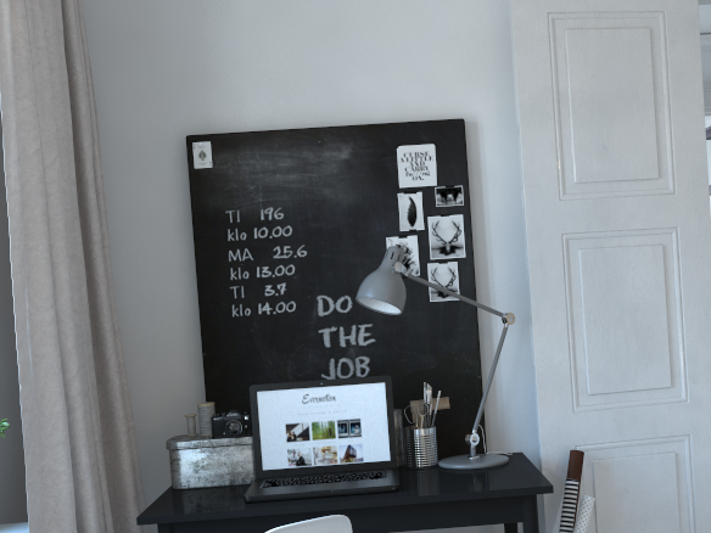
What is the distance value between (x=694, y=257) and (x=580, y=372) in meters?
0.57

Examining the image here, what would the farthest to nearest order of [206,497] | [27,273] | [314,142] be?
[314,142]
[206,497]
[27,273]

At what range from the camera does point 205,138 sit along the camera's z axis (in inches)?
147

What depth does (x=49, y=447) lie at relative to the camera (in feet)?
9.71

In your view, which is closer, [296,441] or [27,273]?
[27,273]

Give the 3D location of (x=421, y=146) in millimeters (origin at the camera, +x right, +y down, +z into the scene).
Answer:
(229, -409, 3721)

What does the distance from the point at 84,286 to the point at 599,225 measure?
1684mm

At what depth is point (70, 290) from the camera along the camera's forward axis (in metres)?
3.08

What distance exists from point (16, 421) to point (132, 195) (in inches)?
34.2

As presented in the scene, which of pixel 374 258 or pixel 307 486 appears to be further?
pixel 374 258

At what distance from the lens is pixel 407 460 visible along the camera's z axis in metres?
3.46

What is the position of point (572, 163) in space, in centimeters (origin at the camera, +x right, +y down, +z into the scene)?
(73, -35, 362)

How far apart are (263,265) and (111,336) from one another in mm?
569

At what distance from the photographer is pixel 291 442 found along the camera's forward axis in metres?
3.38

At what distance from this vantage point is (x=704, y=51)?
6.80 metres

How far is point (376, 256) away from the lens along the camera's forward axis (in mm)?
3714

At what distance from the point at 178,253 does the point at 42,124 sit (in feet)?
2.71

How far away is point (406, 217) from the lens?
3.72 m

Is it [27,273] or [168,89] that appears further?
[168,89]

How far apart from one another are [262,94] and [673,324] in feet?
5.33

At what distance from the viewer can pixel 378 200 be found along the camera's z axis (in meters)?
3.72

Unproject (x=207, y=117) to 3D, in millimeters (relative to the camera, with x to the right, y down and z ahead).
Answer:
(-505, -510, 3794)

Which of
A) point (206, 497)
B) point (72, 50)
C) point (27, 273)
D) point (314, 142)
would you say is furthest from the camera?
point (314, 142)
